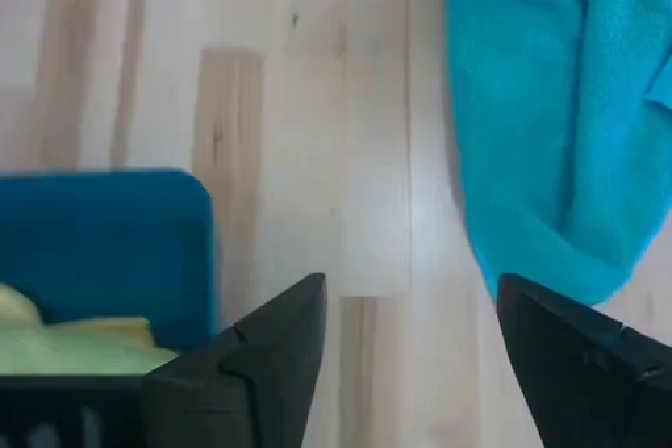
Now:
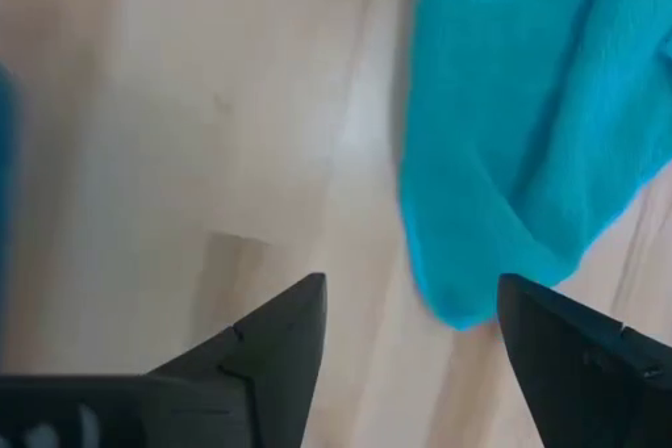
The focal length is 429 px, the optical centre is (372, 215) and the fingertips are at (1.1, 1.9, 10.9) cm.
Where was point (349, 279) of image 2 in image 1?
[444, 315]
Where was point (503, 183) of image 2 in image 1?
[547, 220]
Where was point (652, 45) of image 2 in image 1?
[638, 96]
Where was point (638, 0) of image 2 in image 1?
[615, 71]
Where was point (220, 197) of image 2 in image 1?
[341, 271]
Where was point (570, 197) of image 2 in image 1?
[606, 222]
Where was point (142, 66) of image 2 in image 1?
[282, 195]
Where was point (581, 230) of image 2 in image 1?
[623, 247]
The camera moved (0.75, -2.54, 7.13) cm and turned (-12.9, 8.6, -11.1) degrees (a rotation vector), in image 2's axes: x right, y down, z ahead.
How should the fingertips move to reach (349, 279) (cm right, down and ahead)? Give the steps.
Same point in image 1: (444, 315)
Lens distortion: small
With the camera's turn undone = (444, 315) rotated by (12.9, -8.6, 11.1) degrees = (367, 222)
Parallax in y = 222 − 279 = -57 px
Pixels from centre = 222 − 215 = 7 px
Depth = (focal length × move down − pixels from centre × move ahead) ÷ parallax = (429 × (-2.54) − 7 × 7.13) ÷ (-57) = (-1089.66 − 49.91) ÷ (-57) = -1139.57 ÷ (-57) = 20.0 cm
Right of the camera = (x − centre x) × depth ÷ focal length = (349 − 372) × 20.0 ÷ 429 = -1.1 cm
Down from the camera = (y − centre y) × depth ÷ focal length = (279 − 215) × 20.0 ÷ 429 = 3.0 cm
Offset = (right, down, depth) − fingertips = (-1.1, 3.0, 20.0) − (1.1, 1.9, 10.9) = (-2.2, 1.1, 9.1) cm
Between the fingers? no
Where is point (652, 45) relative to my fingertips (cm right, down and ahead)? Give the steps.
Same point in image 1: (638, 96)
Lens distortion: small
With the camera's turn undone = (638, 96) rotated by (12.9, -8.6, 11.1) degrees = (598, 48)
Parallax in x = 598 − 652 = -54 px
Pixels from centre = 598 − 372 = 226 px
Depth = (focal length × move right − pixels from centre × move ahead) ÷ parallax = (429 × 0.75 − 226 × 7.13) ÷ (-54) = (321.75 − 1611.38) ÷ (-54) = -1289.63 ÷ (-54) = 23.9 cm
Right of the camera ≈ 15.8 cm
Down from the camera ≈ -9.6 cm
Offset = (right, down, depth) − fingertips = (15.8, -9.6, 23.9) − (1.1, 1.9, 10.9) = (14.7, -11.5, 13.0) cm
Between the fingers? no
